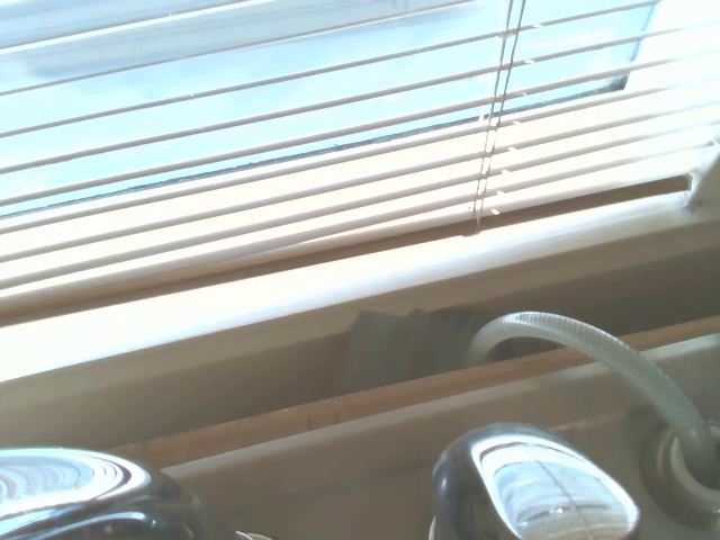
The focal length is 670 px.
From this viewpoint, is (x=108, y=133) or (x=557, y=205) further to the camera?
(x=557, y=205)

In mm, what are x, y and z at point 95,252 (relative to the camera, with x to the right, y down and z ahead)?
(-148, -12, 367)

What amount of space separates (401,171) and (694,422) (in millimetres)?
186

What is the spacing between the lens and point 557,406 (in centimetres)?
31.7

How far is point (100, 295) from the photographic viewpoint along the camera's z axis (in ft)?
1.294

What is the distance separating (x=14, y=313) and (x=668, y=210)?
1.380 ft

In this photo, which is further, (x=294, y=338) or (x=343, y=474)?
(x=294, y=338)

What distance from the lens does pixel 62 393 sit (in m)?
0.454

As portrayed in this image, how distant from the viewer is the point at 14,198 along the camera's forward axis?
323mm

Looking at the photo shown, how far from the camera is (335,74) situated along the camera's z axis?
301 millimetres

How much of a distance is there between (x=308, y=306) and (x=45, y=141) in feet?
0.652

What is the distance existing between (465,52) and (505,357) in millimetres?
174

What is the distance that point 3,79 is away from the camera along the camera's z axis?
269 mm

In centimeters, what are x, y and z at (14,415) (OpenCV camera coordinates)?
(-24.0, 9.6, 45.9)

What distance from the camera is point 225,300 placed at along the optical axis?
433 millimetres

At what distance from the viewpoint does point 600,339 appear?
30.2cm

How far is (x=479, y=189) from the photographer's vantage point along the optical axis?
15.77 inches

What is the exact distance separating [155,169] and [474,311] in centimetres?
25.5

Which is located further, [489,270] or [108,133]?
[489,270]

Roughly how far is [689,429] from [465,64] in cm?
18.8

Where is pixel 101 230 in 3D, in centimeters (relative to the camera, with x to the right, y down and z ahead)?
(-14.0, -2.3, 35.5)
